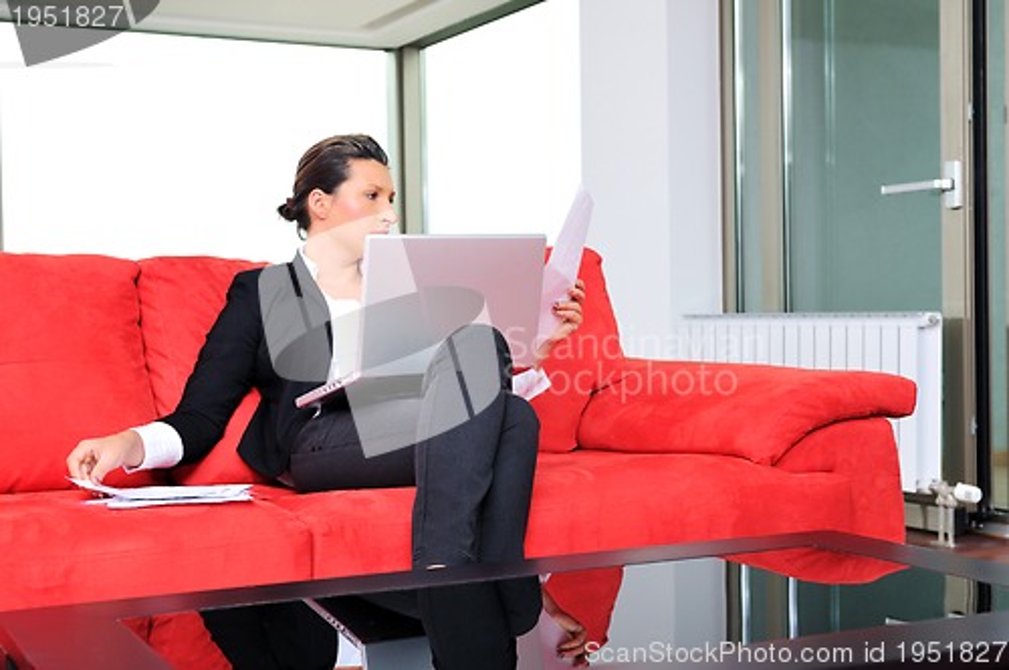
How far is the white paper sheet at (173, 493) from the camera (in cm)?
193.3
